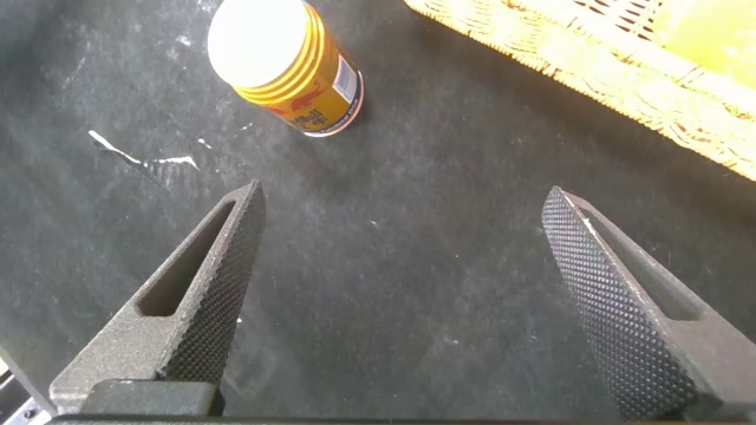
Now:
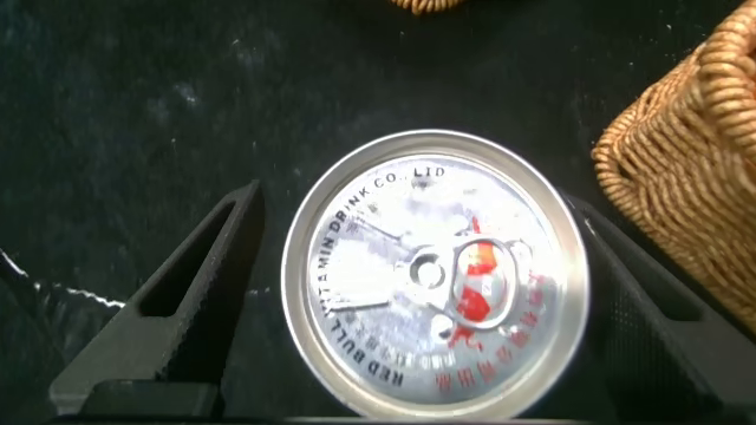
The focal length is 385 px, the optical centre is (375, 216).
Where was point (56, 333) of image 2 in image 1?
[161, 182]
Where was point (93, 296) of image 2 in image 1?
[172, 159]
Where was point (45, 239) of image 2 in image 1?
[141, 141]
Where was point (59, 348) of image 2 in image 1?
[165, 188]
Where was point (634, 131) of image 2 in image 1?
out of view
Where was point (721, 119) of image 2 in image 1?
out of view
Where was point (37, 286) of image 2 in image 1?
[145, 164]
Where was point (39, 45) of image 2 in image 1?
[105, 47]
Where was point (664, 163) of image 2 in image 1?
out of view
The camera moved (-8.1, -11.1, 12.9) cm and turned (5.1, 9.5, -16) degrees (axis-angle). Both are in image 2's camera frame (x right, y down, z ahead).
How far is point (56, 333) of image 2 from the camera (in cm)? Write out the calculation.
Match in image 1: (161, 182)
Lens distortion: small
Corrected for the turn = (161, 182) rotated by (-5.1, -9.5, 16) degrees = (88, 141)
Disparity in y = 141 − 333 = -192 px
Pixels from centre = 141 − 216 = -75 px
Depth = (focal length × move down − pixels from centre × move ahead) ÷ disparity = (385 × (-11.1) − (-75) × 12.9) ÷ (-192) = (-4273.5 − (-967.5)) ÷ (-192) = -3306 ÷ (-192) = 17.2 cm
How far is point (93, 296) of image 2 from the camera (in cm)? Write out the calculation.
Match in image 1: (172, 159)
Lens distortion: small
Corrected for the turn = (172, 159) rotated by (-5.1, -9.5, 16) degrees = (109, 122)
Disparity in y = 122 − 296 = -174 px
Pixels from centre = 122 − 216 = -94 px
Depth = (focal length × move down − pixels from centre × move ahead) ÷ disparity = (385 × (-11.1) − (-94) × 12.9) ÷ (-174) = (-4273.5 − (-1212.6)) ÷ (-174) = -3060.9 ÷ (-174) = 17.6 cm
